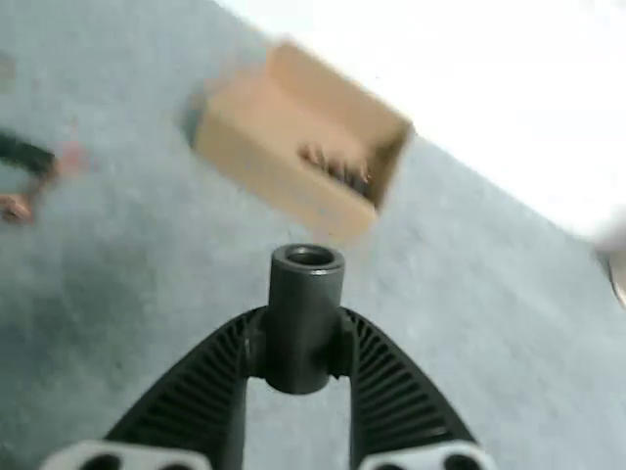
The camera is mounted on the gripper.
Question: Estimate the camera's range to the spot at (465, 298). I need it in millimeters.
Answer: The spot at (465, 298) has a depth from the camera of 387 millimeters.

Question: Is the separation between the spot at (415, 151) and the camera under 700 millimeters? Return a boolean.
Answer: true

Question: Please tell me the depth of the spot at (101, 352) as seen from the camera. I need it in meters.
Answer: Measured from the camera, the spot at (101, 352) is 0.251 meters away.

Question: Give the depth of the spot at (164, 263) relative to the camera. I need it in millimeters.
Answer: The spot at (164, 263) has a depth from the camera of 297 millimeters.

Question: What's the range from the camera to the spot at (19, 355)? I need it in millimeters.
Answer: The distance from the camera to the spot at (19, 355) is 230 millimeters.

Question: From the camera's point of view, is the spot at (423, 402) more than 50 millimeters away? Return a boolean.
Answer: true

